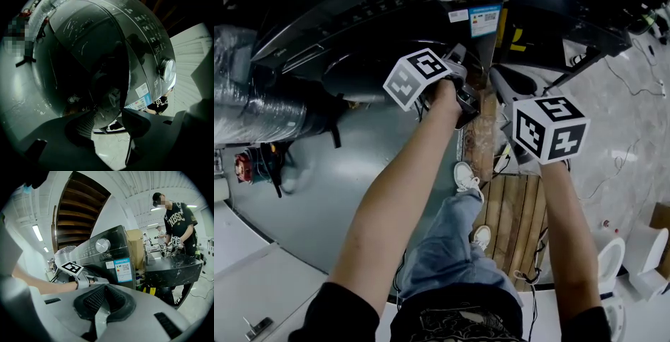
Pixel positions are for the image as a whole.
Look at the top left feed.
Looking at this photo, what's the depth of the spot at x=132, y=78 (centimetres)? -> 11 centimetres
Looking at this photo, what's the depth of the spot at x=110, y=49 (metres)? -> 0.08 metres
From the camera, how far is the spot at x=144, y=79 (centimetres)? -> 10 centimetres
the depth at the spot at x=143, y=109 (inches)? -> 24 inches
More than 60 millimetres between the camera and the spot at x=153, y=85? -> yes
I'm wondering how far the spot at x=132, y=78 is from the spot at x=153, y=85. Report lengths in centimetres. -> 7 centimetres
